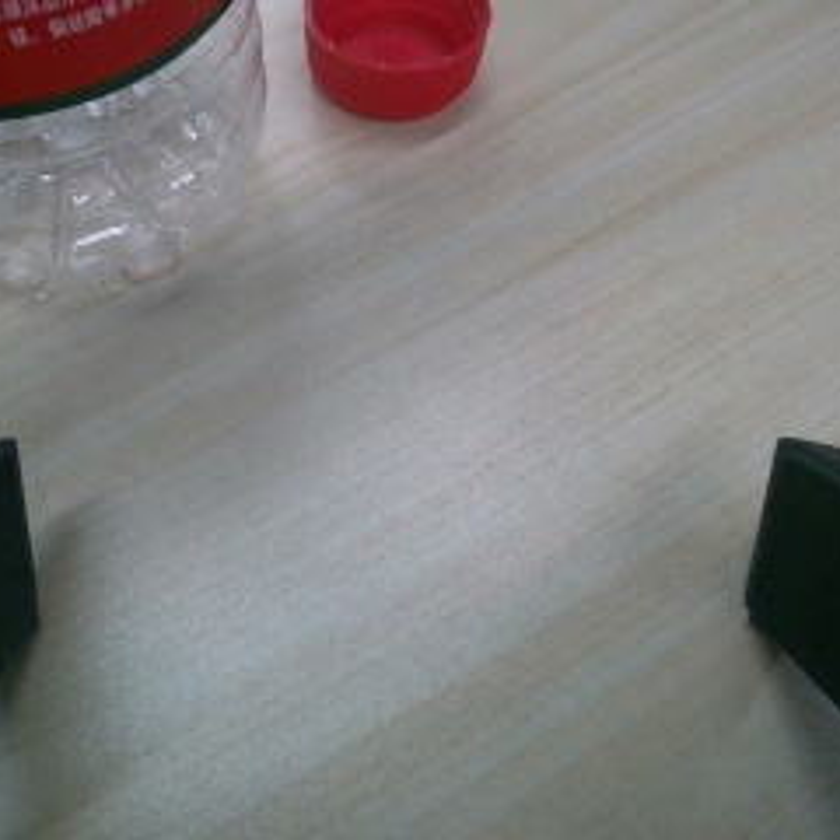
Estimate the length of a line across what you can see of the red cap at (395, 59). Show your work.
Actual size ≈ 2.9 cm
Edges: (309, 59), (477, 59)
Apparent size = 477 − 309 = 168 px
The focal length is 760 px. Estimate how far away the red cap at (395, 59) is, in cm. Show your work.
Distance = focal length × actual size ÷ apparent size = 760 × 2.9 ÷ 168 = 13.1 cm
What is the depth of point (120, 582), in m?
0.100
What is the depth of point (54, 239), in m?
0.108
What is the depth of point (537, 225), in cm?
12.7
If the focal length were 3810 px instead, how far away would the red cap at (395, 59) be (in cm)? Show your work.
Distance = focal length × actual size ÷ apparent size = 3810 × 2.9 ÷ 168 = 65.8 cm
